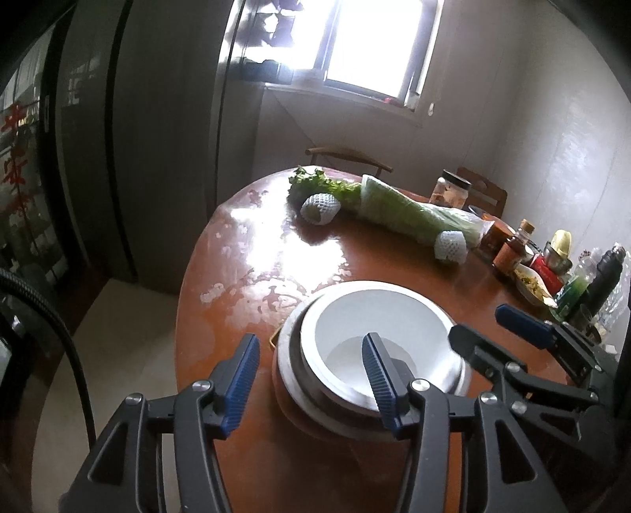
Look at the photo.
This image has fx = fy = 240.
The z-distance from the camera to the white bowl located at 355,324 is 190 millimetres.
The vector from the wider metal bowl located at 288,355 to point 268,251 has a length of 204 millimetres.
Along the camera's viewing axis, point 464,276 is 403 millimetres out.
The range from the camera to the wider metal bowl located at 288,355 is 147 millimetres.
The distance from the white bowl located at 355,324 to the round brown table located at 245,276 is 152 millimetres.
The camera sees the round brown table located at 245,276 at a depth of 282 millimetres.
